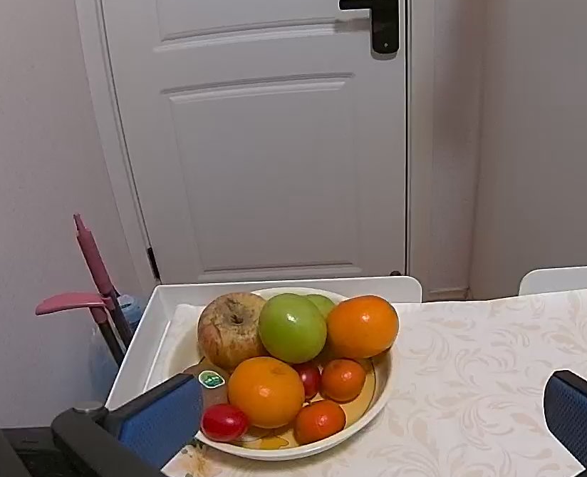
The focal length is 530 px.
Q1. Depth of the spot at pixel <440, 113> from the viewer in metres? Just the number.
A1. 1.28

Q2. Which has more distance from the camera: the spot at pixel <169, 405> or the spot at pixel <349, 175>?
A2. spot at pixel <349, 175>

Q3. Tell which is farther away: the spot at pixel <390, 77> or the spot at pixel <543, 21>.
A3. spot at pixel <390, 77>

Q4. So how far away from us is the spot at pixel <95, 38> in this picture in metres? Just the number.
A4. 1.22

